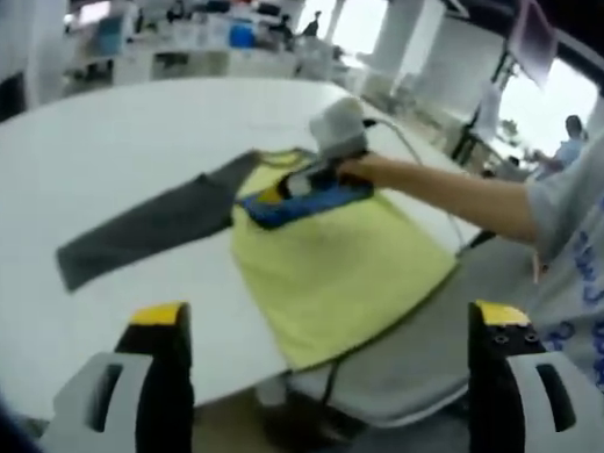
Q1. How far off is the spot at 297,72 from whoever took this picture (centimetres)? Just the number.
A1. 247.6

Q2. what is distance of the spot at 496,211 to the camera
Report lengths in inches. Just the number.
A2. 9.2

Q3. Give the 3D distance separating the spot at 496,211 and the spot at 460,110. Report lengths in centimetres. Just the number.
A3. 519.0

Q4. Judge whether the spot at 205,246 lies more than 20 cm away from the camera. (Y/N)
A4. Y

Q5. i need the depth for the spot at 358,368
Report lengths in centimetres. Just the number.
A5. 25.3

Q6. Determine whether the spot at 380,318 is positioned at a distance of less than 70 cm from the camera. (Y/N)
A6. Y

